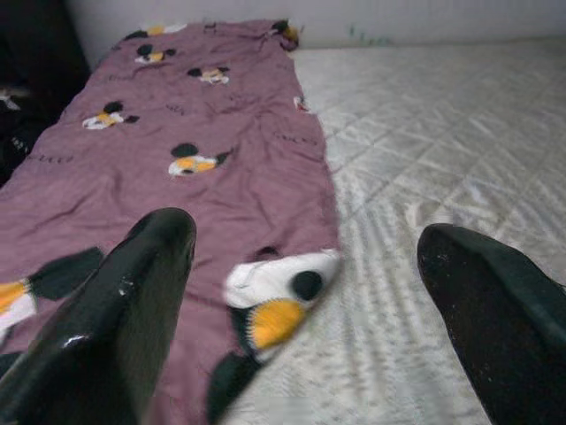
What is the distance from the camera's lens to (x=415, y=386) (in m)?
0.383

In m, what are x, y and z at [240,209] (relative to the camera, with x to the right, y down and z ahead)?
(-0.070, -0.004, 0.578)

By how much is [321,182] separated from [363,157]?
0.153 metres

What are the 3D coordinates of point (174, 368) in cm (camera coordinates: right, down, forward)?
(-10.6, 15.2, 34.9)

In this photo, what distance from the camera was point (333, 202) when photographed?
609 mm

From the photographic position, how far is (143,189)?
2.130ft

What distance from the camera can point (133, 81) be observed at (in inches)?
40.03

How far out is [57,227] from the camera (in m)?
0.581

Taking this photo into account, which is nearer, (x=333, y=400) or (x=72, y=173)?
(x=333, y=400)

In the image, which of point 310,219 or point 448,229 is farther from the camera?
point 310,219

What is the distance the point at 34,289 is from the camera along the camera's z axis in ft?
1.544

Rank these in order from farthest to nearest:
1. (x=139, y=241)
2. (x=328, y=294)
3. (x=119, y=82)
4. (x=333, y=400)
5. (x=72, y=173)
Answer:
1. (x=119, y=82)
2. (x=72, y=173)
3. (x=328, y=294)
4. (x=333, y=400)
5. (x=139, y=241)

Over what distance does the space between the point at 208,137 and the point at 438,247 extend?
2.431 ft

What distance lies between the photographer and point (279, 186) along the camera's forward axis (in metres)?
0.623

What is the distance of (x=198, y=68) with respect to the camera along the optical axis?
1.074m

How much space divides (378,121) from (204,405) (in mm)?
719

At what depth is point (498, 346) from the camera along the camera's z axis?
0.224 feet

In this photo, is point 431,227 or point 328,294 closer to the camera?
point 431,227

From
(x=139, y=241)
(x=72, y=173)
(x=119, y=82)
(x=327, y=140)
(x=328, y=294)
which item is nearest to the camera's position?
(x=139, y=241)

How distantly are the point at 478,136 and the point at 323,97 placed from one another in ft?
1.311

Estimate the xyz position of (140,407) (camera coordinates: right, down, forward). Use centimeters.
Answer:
(-2.8, 3.8, 7.0)

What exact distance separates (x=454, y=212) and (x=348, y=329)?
0.296 metres

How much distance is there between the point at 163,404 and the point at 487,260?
0.338 meters
